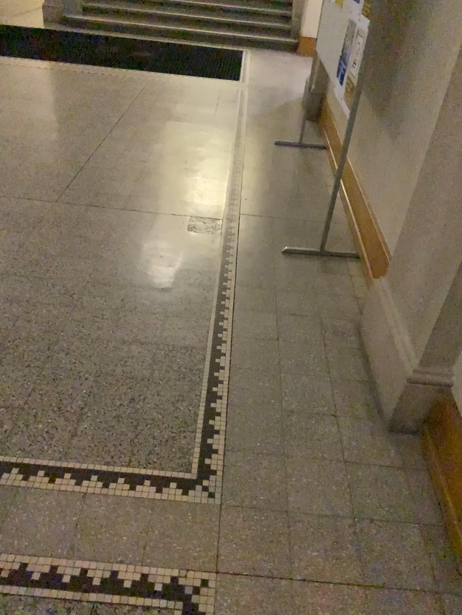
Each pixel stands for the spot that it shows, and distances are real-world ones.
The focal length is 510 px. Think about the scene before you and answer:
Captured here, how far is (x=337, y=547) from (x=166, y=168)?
114 inches

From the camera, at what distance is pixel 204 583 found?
1.34 metres

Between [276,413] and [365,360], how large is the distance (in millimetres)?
492

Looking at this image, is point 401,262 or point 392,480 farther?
point 401,262

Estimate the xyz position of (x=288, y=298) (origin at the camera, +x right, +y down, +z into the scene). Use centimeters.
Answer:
(28, -1, 247)

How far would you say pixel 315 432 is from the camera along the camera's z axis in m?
1.78

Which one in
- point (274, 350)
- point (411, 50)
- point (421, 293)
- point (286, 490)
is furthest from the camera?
point (411, 50)

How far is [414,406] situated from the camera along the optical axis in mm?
1758

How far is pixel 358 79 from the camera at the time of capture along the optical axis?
7.81 feet

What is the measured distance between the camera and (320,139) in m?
4.48

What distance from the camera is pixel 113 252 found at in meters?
2.66

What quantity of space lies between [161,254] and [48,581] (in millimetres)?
1687

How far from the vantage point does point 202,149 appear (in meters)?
4.08

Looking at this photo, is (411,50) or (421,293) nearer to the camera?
(421,293)

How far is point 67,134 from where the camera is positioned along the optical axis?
4.09 m

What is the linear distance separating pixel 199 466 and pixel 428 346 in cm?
84

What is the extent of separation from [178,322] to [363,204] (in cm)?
129

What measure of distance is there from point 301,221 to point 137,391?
173 centimetres

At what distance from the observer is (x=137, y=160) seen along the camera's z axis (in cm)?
374

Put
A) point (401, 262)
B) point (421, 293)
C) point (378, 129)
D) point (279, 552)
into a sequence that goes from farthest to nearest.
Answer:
point (378, 129)
point (401, 262)
point (421, 293)
point (279, 552)

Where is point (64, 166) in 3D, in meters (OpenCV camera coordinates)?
(-1.15, -0.95, 3.56)

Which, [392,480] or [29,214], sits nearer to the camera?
[392,480]

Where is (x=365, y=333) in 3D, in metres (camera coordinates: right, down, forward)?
(0.56, 0.14, 2.10)
